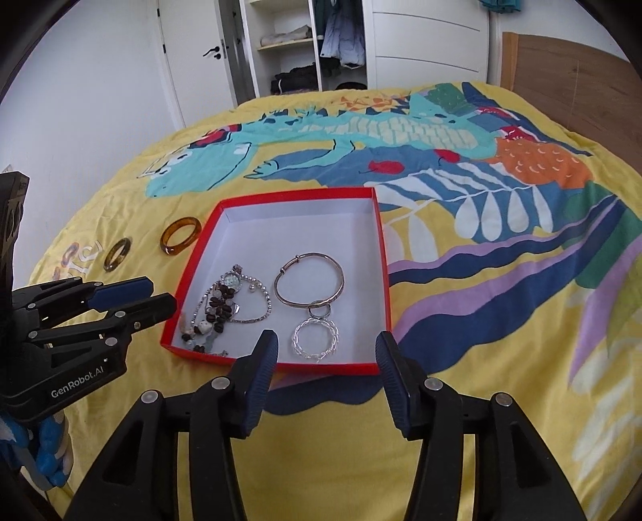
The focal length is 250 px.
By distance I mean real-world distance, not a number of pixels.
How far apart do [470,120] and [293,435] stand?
31.41 inches

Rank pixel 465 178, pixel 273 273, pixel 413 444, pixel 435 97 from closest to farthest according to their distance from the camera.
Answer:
pixel 413 444
pixel 273 273
pixel 465 178
pixel 435 97

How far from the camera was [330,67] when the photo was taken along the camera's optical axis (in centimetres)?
111.2

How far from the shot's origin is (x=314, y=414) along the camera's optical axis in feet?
0.549

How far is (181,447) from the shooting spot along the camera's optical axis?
0.481 ft

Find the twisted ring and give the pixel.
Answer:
[315,340]

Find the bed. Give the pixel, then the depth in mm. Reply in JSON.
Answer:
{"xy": [501, 320], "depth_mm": 188}

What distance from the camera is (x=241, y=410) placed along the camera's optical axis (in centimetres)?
6.5

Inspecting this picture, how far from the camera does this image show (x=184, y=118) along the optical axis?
5.634ft

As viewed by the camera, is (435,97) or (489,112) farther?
(435,97)

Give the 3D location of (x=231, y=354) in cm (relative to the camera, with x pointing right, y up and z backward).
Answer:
(-8.8, -7.6, -21.0)

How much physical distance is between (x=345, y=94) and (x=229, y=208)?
907 mm

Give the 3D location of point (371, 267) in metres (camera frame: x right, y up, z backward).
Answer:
(0.046, 0.006, -0.250)

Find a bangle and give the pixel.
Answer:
(309, 285)

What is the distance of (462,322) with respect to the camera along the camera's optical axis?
19.8 cm

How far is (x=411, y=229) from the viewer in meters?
0.278

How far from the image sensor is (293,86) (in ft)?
4.051

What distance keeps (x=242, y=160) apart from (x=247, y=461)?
20.62 inches

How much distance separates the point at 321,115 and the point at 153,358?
731 millimetres

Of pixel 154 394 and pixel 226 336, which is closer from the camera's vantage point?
pixel 154 394
